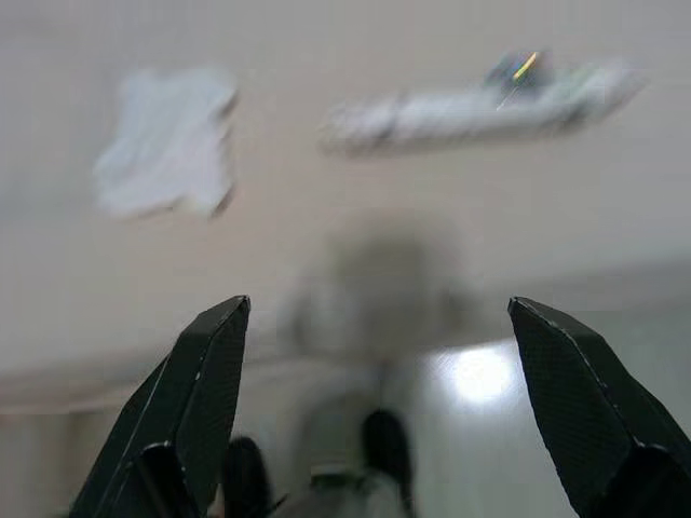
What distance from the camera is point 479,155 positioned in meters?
0.211

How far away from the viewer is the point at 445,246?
0.692 ft

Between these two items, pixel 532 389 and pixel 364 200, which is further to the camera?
pixel 364 200

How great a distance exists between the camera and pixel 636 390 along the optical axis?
73 millimetres

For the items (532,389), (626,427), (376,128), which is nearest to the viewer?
(626,427)

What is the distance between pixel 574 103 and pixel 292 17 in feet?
0.525

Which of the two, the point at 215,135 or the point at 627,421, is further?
the point at 215,135

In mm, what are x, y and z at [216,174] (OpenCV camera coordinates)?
(-72, -44, 247)

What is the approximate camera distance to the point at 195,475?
0.073 m

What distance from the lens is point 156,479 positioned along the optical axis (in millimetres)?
68

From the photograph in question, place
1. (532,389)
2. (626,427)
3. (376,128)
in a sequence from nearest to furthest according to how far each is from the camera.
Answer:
(626,427), (532,389), (376,128)

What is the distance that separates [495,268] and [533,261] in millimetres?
17

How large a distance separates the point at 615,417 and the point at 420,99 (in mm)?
177

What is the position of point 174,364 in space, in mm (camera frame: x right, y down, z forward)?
(-31, 20, 79)

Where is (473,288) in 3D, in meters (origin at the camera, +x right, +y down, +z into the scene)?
(0.061, 0.017, 0.209)

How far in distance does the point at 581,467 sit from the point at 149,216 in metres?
0.240

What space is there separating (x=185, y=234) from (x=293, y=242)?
6.5 cm

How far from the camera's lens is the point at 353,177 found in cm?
22.5

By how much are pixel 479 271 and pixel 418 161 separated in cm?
6.2

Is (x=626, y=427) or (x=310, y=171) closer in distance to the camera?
(x=626, y=427)

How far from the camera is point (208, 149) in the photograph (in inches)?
9.85

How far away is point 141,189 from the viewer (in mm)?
256

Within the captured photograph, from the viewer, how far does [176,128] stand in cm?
25.8
